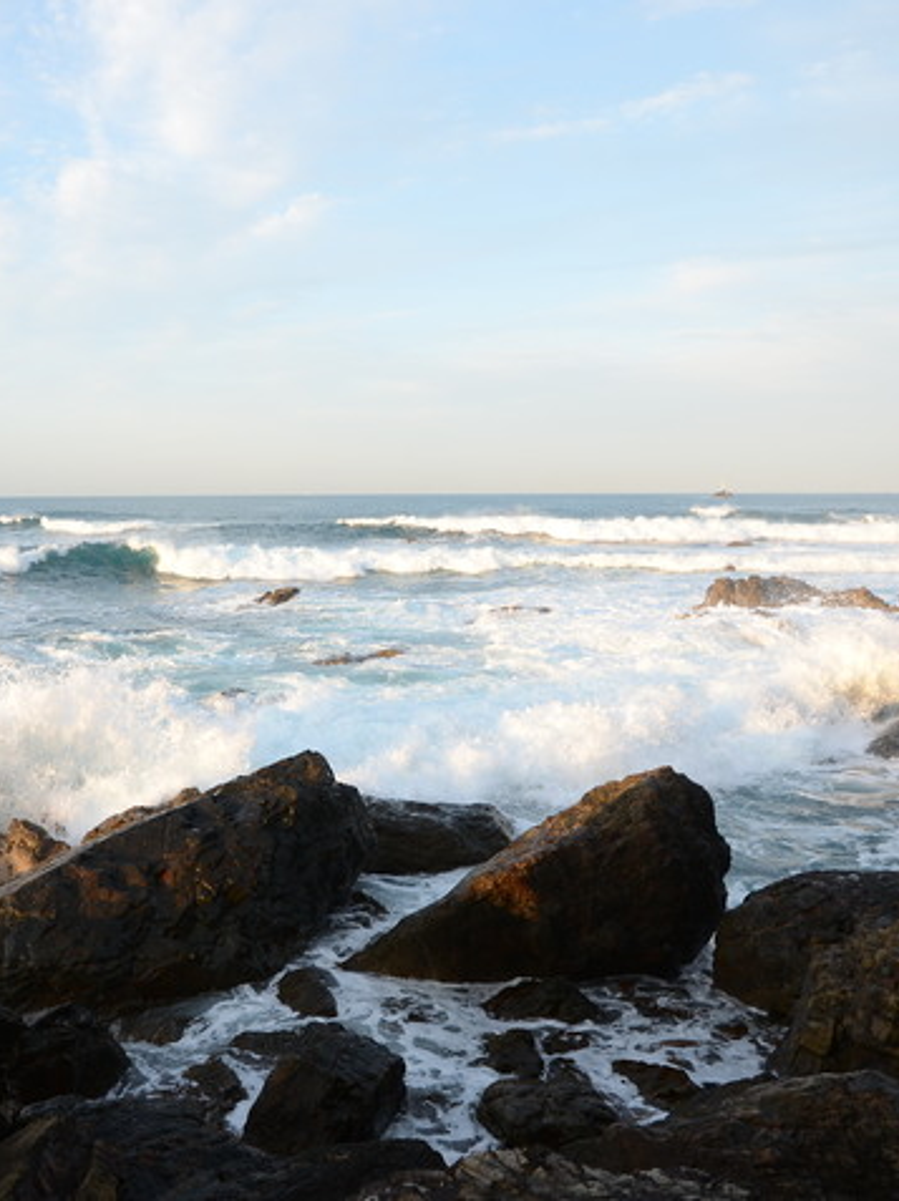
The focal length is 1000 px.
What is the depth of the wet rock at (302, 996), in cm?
537.1
